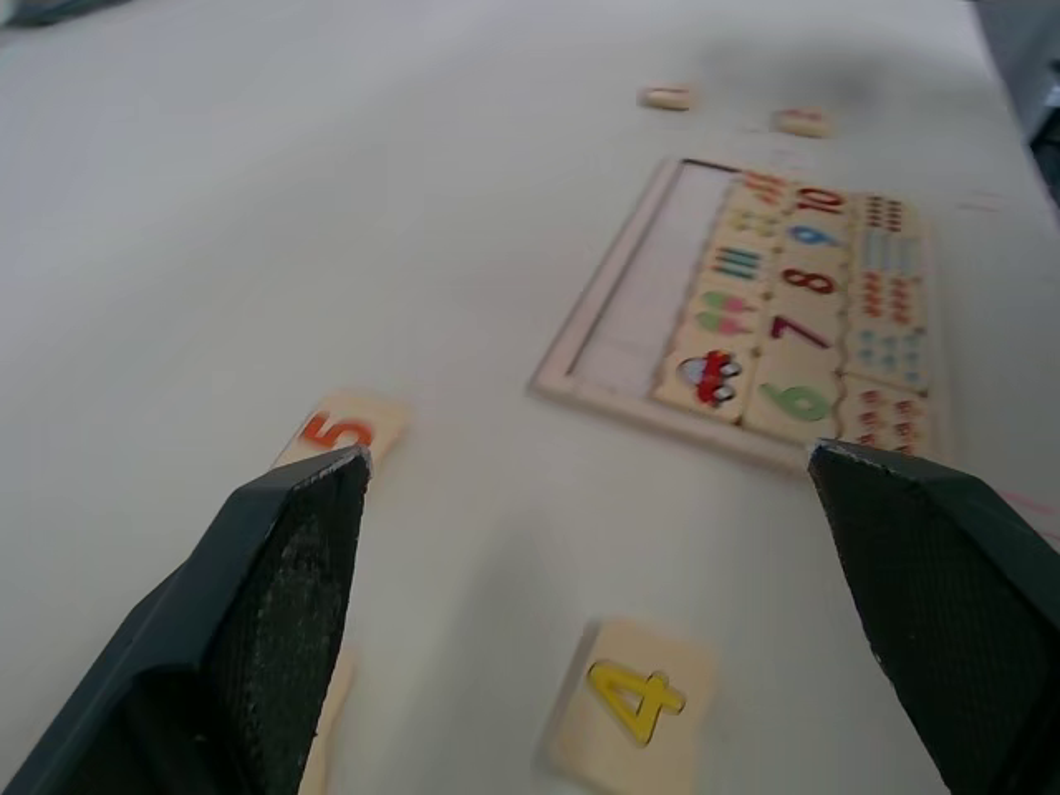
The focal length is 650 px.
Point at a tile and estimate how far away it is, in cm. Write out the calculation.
Location: (635, 699)
Endpoints: (559, 694), (700, 724)
Size in pixels = √((700 − 559)² + (724 − 694)²) = 144 px
Physical size ≈ 3.1 cm
Depth = focal length × physical size ÷ size in pixels = 650 × 3.1 ÷ 144 = 14.0 cm
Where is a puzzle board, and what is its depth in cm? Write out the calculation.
Location: (752, 322)
Endpoints: (590, 285), (937, 351)
Size in pixels = √((937 − 590)² + (351 − 285)²) = 353 px
Physical size ≈ 12.9 cm
Depth = focal length × physical size ÷ size in pixels = 650 × 12.9 ÷ 353 = 23.8 cm
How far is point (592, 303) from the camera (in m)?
0.242
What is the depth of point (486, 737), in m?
0.134
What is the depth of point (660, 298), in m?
0.245
